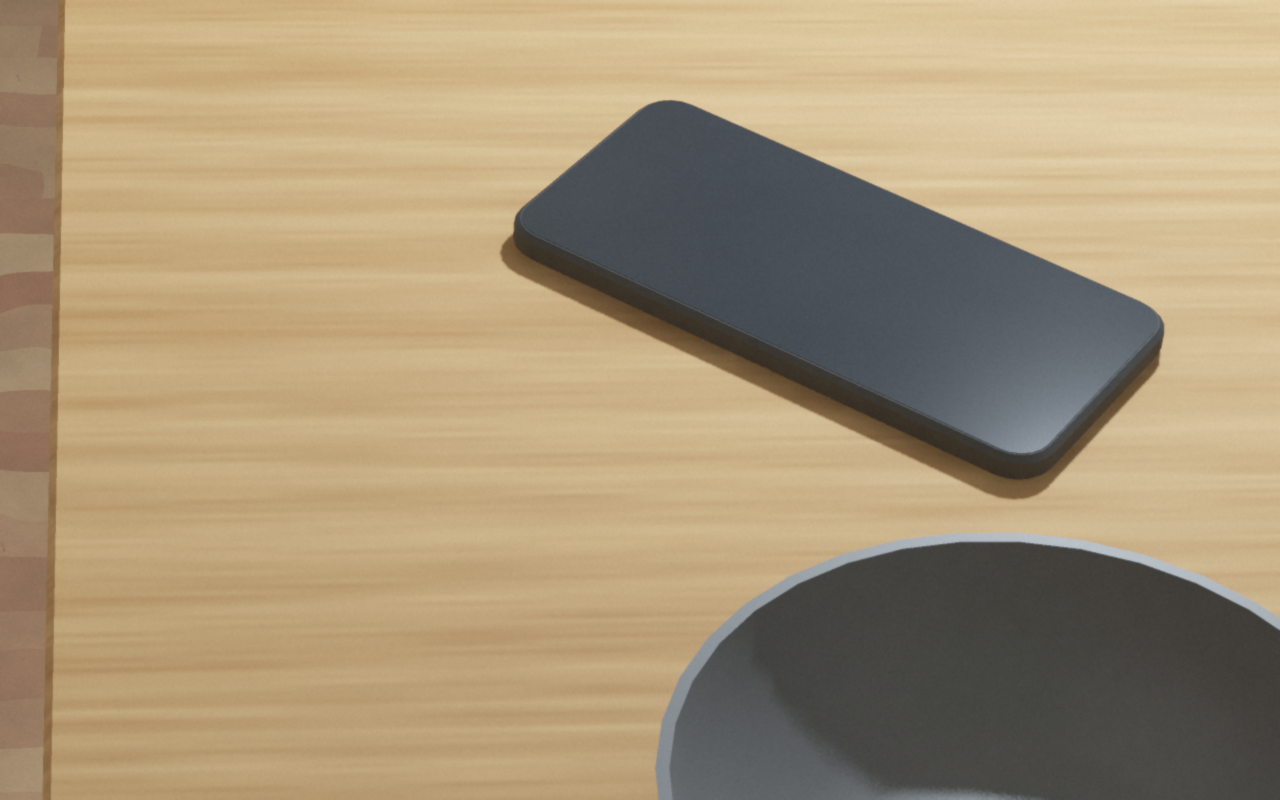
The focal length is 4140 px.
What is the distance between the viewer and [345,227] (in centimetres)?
108.1

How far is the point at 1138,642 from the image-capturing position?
3.079 ft

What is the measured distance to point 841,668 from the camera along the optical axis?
931mm

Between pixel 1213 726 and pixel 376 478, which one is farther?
pixel 376 478

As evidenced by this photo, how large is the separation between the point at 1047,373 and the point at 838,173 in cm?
9.4

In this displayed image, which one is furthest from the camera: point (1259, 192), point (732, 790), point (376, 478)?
point (1259, 192)

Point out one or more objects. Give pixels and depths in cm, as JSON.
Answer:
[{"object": "phone", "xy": [843, 287], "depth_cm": 106.2}]

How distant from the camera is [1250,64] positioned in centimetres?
116.5

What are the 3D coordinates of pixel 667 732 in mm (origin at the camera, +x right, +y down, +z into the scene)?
(6, 71, 885)

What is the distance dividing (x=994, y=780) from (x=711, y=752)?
0.240 feet

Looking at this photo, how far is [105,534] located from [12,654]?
0.880 meters

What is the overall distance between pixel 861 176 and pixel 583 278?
0.092 m

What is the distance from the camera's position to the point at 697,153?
110.2 centimetres

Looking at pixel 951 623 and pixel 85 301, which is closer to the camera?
pixel 951 623

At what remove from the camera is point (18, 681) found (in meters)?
1.834

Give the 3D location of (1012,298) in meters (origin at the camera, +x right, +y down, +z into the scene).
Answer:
(0.096, -0.026, 1.063)

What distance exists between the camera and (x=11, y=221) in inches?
82.17

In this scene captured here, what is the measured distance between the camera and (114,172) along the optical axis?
3.586 ft
